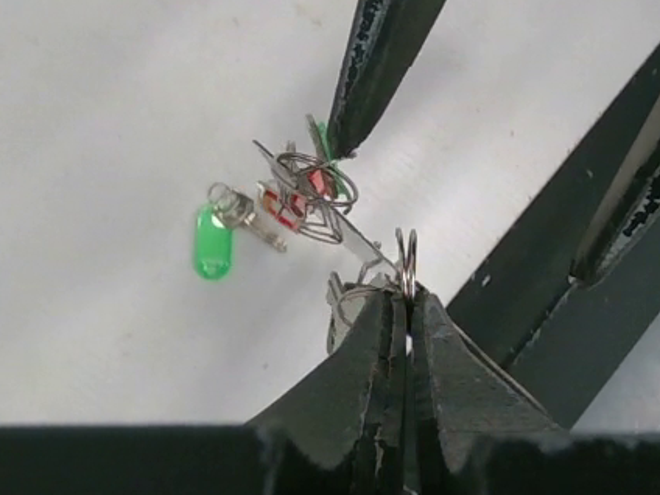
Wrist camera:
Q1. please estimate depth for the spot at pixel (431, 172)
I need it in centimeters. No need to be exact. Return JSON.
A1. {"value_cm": 45}

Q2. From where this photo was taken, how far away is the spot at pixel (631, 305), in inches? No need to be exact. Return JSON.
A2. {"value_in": 18}

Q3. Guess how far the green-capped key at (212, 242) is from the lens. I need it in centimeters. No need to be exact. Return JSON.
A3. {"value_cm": 44}

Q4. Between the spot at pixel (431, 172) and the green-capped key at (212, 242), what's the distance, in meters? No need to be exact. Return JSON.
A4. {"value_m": 0.15}

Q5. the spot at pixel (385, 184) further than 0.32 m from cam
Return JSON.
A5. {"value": true}

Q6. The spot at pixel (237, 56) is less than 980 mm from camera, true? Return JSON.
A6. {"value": true}

